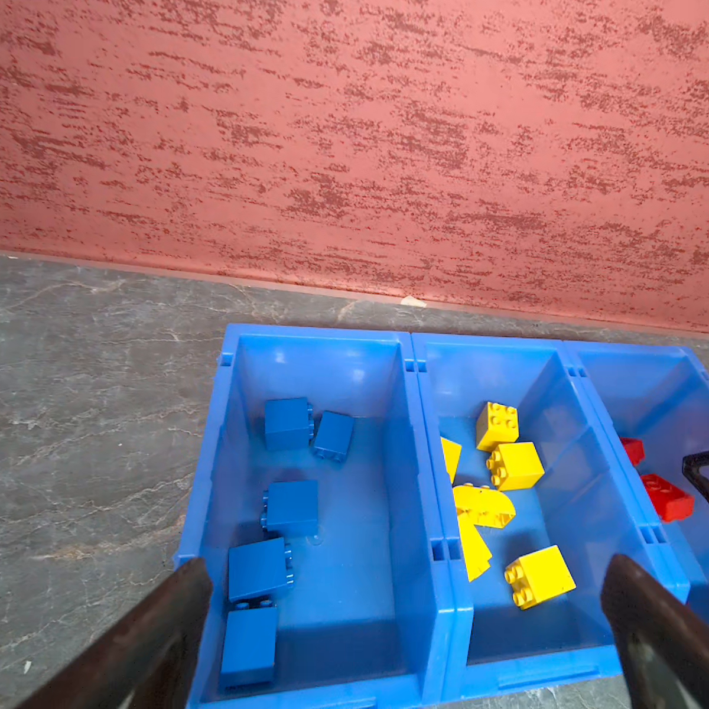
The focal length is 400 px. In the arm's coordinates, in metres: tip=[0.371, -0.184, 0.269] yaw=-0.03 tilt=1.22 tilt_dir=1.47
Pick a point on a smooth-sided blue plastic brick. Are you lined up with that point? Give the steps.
Smooth-sided blue plastic brick: at (333, 439)
Where the gripper would land, going straight down: (335, 685)
Gap right in the image ≈ -0.018 m
Gap up in the image ≈ 0.175 m
Image right, in the arm's axes = (cos(yaw), sin(yaw)) = (cos(-0.03), sin(-0.03)) = (1.000, -0.030)
Image up, in the arm's axes = (-sin(yaw), cos(yaw)) = (0.030, 1.000)
Move = gap right · image right + gap up · image up = -0.018 · (1.000, -0.030) + 0.175 · (0.030, 1.000) = (-0.013, 0.176) m
New position = tip + move = (0.371, -0.184) + (-0.013, 0.176) = (0.358, -0.008) m
Distance to move = √((-0.013)² + 0.176²) = 0.176 m
Lined up (within 0.02 m)? 0.176 ≥ 0.02, so no
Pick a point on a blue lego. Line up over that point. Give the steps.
Blue lego: at (289, 515)
Where the gripper would land, going straight down: (335, 685)
Gap right in the image ≈ -0.045 m
Gap up in the image ≈ 0.101 m
Image right, in the arm's axes = (cos(yaw), sin(yaw)) = (cos(-0.03), sin(-0.03)) = (1.000, -0.030)
Image up, in the arm's axes = (-sin(yaw), cos(yaw)) = (0.030, 1.000)
Move = gap right · image right + gap up · image up = -0.045 · (1.000, -0.030) + 0.101 · (0.030, 1.000) = (-0.042, 0.102) m
New position = tip + move = (0.371, -0.184) + (-0.042, 0.102) = (0.329, -0.082) m
Distance to move = √((-0.042)² + 0.102²) = 0.110 m
Lined up to begin with (within 0.02 m)? 0.110 ≥ 0.02, so no
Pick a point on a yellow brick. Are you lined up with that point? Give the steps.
Yellow brick: at (537, 577)
Where the gripper would land, going straight down: (335, 685)
Gap right in the image ≈ 0.154 m
Gap up in the image ≈ 0.067 m
Image right, in the arm's axes = (cos(yaw), sin(yaw)) = (cos(-0.03), sin(-0.03)) = (1.000, -0.030)
Image up, in the arm's axes = (-sin(yaw), cos(yaw)) = (0.030, 1.000)
Move = gap right · image right + gap up · image up = 0.154 · (1.000, -0.030) + 0.067 · (0.030, 1.000) = (0.156, 0.062) m
New position = tip + move = (0.371, -0.184) + (0.156, 0.062) = (0.527, -0.122) m
Distance to move = √(0.156² + 0.062²) = 0.168 m
Lined up (within 0.02 m)? 0.168 ≥ 0.02, so no
